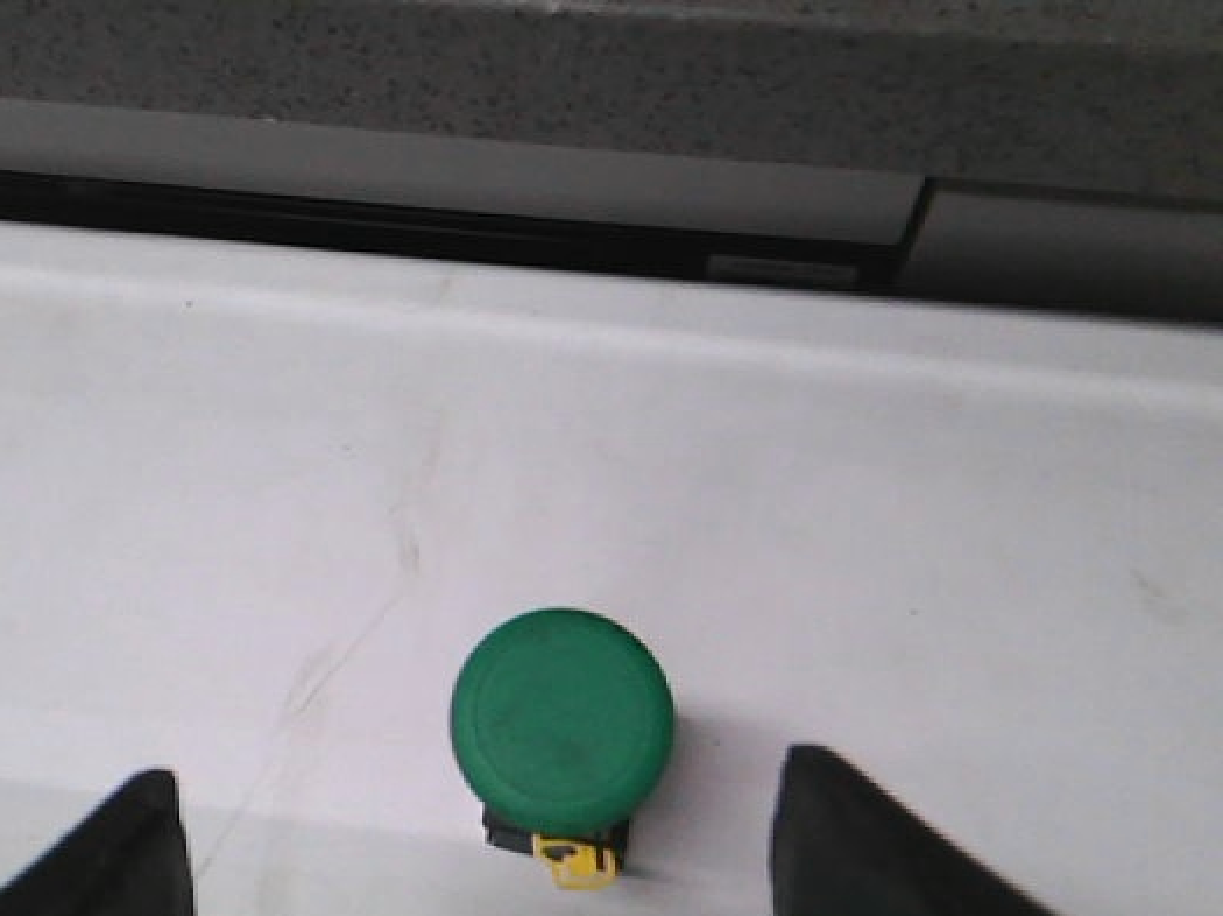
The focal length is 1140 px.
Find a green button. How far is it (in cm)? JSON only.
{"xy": [562, 709], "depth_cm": 18.5}
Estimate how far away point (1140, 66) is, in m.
0.211
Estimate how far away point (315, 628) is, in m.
0.272
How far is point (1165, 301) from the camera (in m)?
0.287
